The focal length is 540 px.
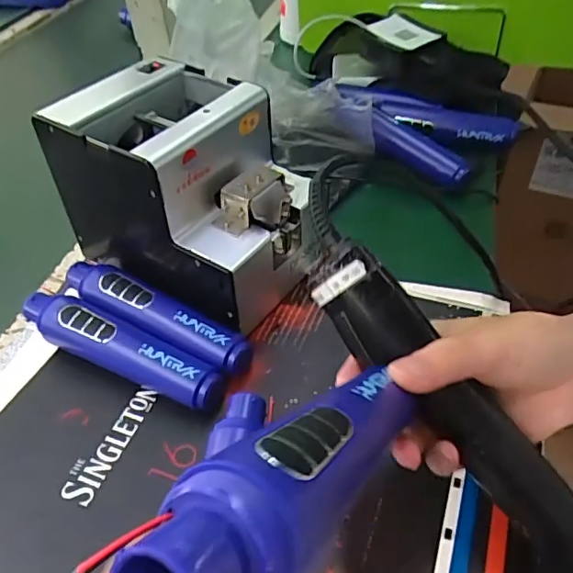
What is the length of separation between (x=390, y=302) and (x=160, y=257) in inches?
9.06

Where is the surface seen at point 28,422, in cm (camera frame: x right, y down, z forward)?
(-18.1, 9.5, 38.0)

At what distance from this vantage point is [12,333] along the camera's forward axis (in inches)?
17.57

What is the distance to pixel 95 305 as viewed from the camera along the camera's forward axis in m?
0.421

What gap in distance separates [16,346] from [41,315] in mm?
43

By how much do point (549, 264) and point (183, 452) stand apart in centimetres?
105.5

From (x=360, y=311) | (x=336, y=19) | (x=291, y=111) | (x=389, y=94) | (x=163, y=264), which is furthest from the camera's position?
(x=336, y=19)

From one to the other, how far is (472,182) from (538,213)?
68.5 centimetres

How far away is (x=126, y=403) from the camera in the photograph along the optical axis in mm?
390

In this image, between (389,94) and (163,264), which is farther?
(389,94)

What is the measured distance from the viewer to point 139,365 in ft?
1.256

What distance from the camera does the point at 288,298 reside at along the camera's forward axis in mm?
445

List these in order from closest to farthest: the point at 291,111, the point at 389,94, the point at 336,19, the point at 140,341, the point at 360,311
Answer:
1. the point at 360,311
2. the point at 140,341
3. the point at 291,111
4. the point at 389,94
5. the point at 336,19

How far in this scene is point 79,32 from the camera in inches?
39.23

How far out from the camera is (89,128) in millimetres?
376

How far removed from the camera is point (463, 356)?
25.7 centimetres

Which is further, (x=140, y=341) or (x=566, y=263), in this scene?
(x=566, y=263)

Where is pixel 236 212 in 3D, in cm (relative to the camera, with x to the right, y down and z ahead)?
(-3.7, -5.4, 39.8)

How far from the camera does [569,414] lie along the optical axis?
11.39 inches

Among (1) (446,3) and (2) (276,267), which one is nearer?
(2) (276,267)

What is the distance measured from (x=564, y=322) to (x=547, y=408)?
1.83 inches

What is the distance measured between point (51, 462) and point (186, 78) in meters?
0.306

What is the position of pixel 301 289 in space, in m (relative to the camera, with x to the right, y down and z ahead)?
(0.013, 0.003, 0.453)
